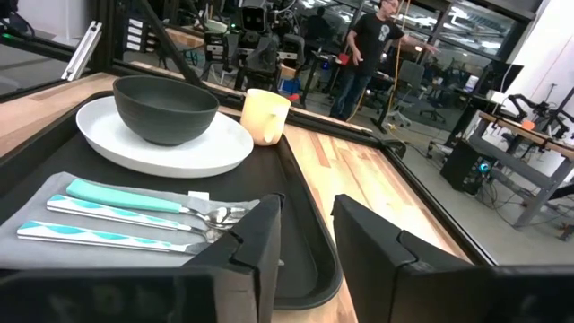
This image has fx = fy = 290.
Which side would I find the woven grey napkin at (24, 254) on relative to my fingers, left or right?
left

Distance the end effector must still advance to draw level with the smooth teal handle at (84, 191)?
~168 mm

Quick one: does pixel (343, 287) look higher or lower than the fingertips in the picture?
lower

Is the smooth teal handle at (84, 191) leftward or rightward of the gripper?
left

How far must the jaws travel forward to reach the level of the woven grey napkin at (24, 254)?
~88 mm

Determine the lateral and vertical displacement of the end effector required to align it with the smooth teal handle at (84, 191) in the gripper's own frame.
212 mm left, then 76 mm down

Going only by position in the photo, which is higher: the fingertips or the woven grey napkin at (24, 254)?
the fingertips

